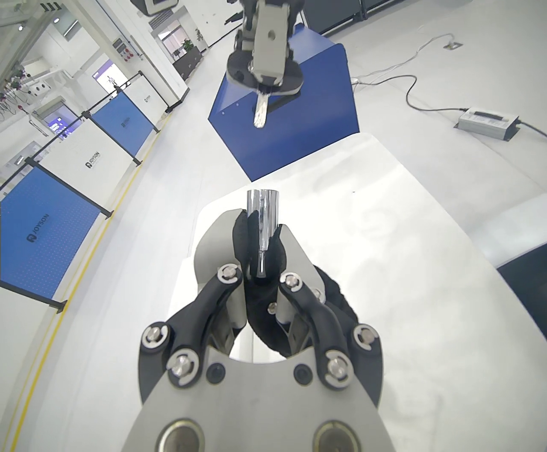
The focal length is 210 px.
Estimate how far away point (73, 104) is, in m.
4.302
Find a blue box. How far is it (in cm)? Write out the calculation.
Pixel: (299, 127)
Edges: (228, 148), (347, 65)
Size in the image = sqrt((347 - 228)^2 + (148 - 65)^2) = 145 px
True size ≈ 40.7 cm
Depth = focal length * true size / size in the image = 210 * 40.7 / 145 = 58.9 cm
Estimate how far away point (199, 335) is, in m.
0.067
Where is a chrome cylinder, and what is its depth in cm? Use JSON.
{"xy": [263, 213], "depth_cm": 12.2}
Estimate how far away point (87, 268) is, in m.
2.447
